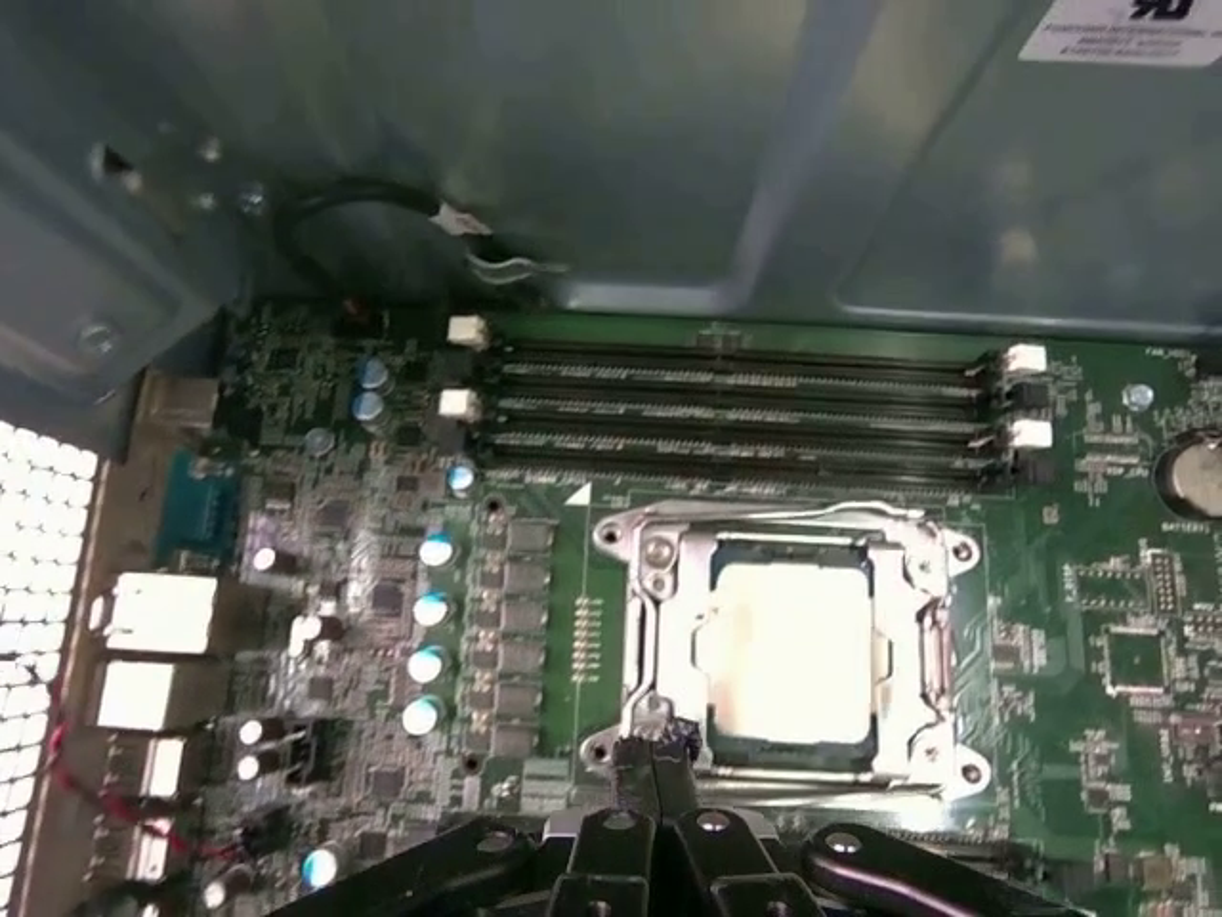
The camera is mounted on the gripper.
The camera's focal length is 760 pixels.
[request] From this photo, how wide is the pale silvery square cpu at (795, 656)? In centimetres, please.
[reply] 4.4 cm
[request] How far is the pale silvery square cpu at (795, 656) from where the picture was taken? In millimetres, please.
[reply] 191 mm
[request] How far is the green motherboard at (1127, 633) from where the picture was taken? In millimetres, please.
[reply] 200 mm
